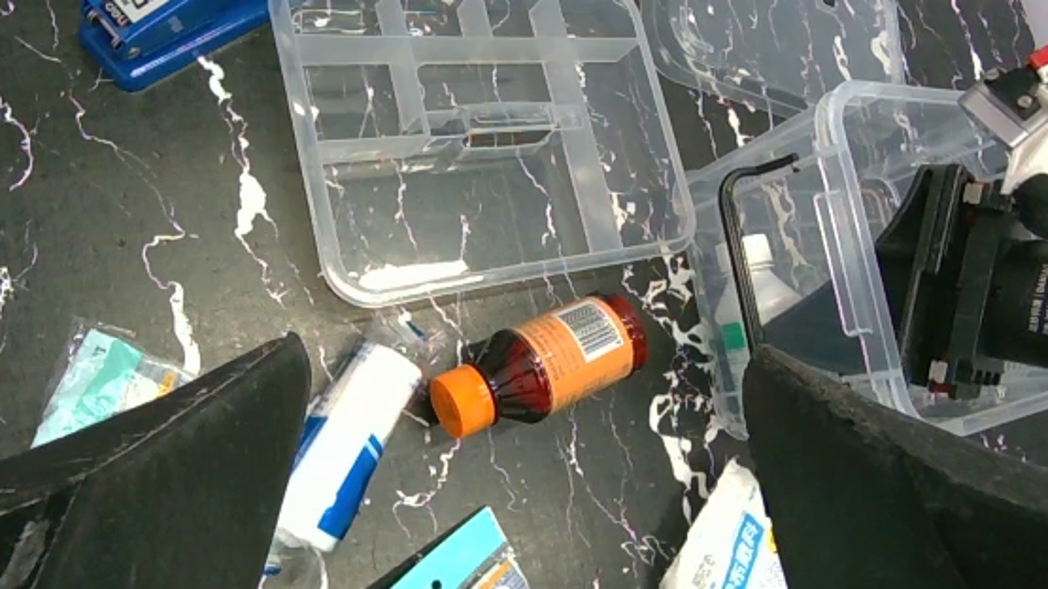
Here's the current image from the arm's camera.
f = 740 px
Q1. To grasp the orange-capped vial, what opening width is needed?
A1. The width across the orange-capped vial works out to 4.0cm.

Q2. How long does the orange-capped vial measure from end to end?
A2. In real life, the orange-capped vial is about 10.3cm long.

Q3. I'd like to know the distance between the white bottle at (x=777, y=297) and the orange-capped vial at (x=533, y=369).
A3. A straight line from the white bottle at (x=777, y=297) to the orange-capped vial at (x=533, y=369) would be 12.7cm long.

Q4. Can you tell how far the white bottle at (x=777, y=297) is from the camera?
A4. The estimated depth of the white bottle at (x=777, y=297) from the camera is 35.6cm.

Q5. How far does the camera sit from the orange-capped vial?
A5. From where the picture was taken, the orange-capped vial is about 31.7cm away.

